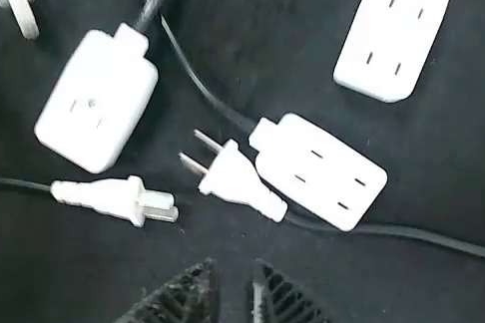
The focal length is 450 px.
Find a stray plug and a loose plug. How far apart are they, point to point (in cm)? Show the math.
Stray plug: pixel (119, 196), depth ≈ 19.6 cm
Loose plug: pixel (235, 181), depth ≈ 19.3 cm
Difference across the image ≈ 5.1 cm
Depth difference = 19.6 - 19.3 = 0.3 cm
Straight-line distance = sqrt(difference across the image^2 + depth difference^2) = sqrt(5.1^2 + 0.3^2) = 5.1 cm
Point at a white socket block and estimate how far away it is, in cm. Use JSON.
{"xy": [321, 171], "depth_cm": 18.5}
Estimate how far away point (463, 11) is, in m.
0.19
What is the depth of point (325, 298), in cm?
21.4
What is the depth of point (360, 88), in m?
0.18
